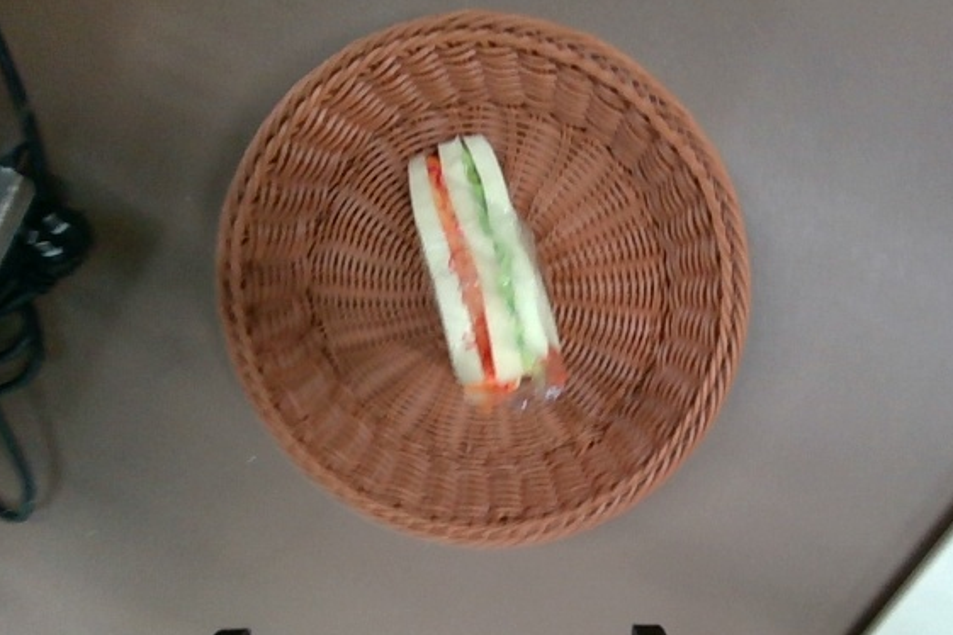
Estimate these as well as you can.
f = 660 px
How much is the width of the basket at (293, 384)? -> around 28.9 centimeters
Estimate how far from the lens the basket at (293, 384) is. -> around 39.6 centimeters
what depth is the sandwich at (483, 269) at -> around 31.3 centimeters
